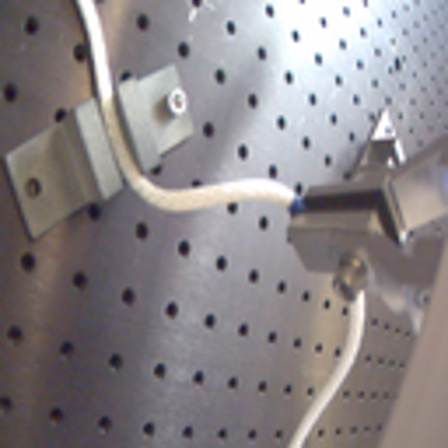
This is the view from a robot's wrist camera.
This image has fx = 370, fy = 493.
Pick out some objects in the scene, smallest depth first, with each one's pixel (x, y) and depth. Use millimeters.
1. metal clamp: [68, 166], 148 mm
2. metal bracket: [71, 166], 149 mm
3. metal clamp: [155, 110], 173 mm

